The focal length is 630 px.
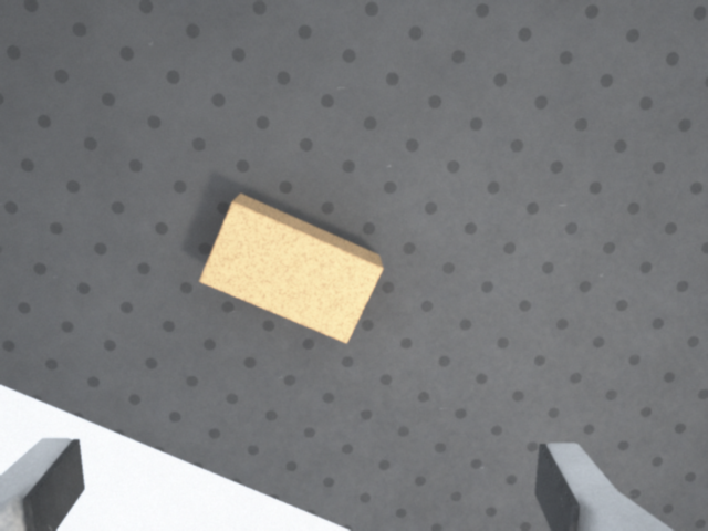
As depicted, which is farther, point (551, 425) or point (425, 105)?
point (551, 425)

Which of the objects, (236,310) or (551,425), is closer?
(236,310)

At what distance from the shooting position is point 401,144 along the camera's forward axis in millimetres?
379

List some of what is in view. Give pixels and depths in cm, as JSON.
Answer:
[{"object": "box", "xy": [292, 268], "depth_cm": 36.1}]

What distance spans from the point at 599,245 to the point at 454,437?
0.159 m

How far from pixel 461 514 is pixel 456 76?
29.5 cm

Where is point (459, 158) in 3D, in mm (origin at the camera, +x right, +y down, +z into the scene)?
(64, -64, 382)

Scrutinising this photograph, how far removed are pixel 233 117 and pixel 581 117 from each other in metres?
0.206

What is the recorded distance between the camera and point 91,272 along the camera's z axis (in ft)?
1.286

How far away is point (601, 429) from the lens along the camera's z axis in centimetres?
43.2

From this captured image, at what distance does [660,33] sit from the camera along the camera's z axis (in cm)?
36.8

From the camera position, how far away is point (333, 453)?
42.9 centimetres

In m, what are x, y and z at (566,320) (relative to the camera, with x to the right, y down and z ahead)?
(0.138, 0.036, 0.411)

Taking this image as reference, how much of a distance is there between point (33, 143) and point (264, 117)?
0.447ft

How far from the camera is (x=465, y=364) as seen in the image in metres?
0.416

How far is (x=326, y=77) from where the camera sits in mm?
368

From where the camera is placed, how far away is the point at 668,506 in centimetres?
44.9
